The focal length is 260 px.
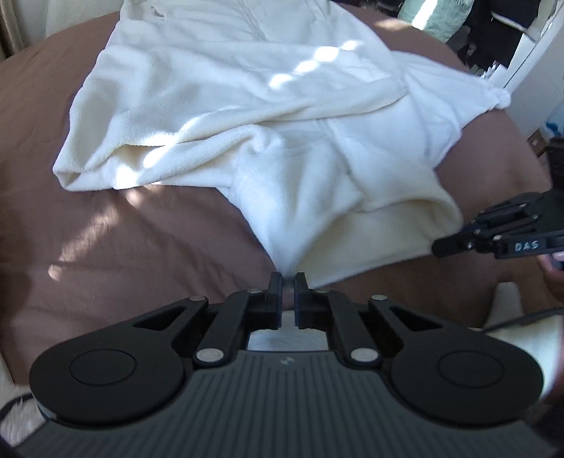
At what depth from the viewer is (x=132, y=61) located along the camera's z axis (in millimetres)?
241

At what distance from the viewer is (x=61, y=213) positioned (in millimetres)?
189

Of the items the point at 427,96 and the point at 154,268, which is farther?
the point at 427,96

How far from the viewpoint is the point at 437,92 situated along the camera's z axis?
37.7 cm

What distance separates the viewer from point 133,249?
196 millimetres

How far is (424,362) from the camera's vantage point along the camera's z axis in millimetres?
58

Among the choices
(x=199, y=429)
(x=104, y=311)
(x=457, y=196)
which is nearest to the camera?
(x=199, y=429)

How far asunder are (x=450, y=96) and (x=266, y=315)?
1.741 ft

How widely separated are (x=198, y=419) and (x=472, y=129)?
564 mm

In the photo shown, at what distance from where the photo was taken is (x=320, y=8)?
0.44 metres

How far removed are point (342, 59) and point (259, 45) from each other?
12.8 centimetres

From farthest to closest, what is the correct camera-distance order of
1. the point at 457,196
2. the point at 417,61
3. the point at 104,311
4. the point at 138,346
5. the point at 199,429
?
the point at 417,61 → the point at 457,196 → the point at 104,311 → the point at 138,346 → the point at 199,429

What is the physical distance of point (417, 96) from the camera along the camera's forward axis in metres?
0.35

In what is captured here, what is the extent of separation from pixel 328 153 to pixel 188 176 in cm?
11.5

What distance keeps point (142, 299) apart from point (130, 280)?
0.064ft

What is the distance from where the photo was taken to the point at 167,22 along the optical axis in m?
0.31

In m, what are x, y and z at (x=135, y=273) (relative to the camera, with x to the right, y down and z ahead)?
(-0.121, 0.034, 0.189)

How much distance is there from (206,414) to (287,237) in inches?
4.86

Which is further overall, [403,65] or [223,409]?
[403,65]

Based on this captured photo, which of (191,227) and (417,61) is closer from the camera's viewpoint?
(191,227)

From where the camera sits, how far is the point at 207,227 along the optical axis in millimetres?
213

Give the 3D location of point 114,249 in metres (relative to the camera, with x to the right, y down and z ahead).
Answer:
(-0.146, 0.015, 0.192)

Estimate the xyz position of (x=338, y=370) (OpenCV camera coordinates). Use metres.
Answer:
(0.015, 0.037, 0.061)
